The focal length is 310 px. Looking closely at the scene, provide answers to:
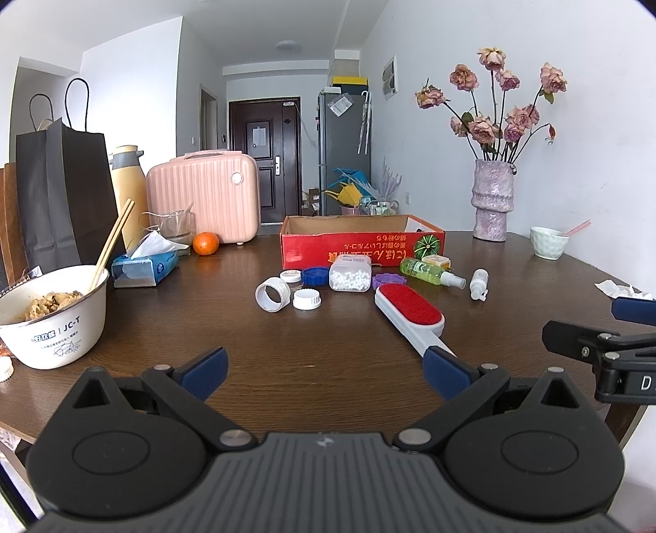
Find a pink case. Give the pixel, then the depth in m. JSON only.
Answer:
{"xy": [205, 200], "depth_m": 0.721}

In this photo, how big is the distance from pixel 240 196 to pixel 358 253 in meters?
0.350

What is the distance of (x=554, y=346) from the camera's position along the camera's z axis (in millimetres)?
136

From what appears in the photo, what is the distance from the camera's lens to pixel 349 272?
0.476 meters

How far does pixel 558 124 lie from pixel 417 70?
1346 mm

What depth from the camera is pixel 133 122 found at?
2352 mm

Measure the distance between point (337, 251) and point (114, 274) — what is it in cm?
44.2

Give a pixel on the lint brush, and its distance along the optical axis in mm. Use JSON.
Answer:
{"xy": [410, 314], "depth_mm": 352}

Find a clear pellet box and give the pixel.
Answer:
(351, 278)

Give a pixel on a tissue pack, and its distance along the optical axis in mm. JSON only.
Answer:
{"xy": [144, 266], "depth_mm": 496}

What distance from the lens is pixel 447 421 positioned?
0.064m

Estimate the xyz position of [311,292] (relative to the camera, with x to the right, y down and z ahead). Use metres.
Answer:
(-0.022, 0.028, 0.448)

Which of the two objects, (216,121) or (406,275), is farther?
(216,121)

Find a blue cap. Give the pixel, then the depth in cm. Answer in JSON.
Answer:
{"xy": [316, 276], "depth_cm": 49.9}

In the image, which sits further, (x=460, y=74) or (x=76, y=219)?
(x=460, y=74)

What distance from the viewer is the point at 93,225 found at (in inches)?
16.82

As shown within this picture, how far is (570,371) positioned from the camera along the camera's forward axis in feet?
0.834

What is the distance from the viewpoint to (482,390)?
7.6 centimetres

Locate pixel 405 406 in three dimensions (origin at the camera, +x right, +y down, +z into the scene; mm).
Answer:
(70, 117, 246)

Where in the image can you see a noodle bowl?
[51, 318]

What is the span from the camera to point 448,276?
0.480 metres

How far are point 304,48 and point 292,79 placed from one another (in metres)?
0.894

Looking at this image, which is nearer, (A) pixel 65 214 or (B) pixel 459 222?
(A) pixel 65 214
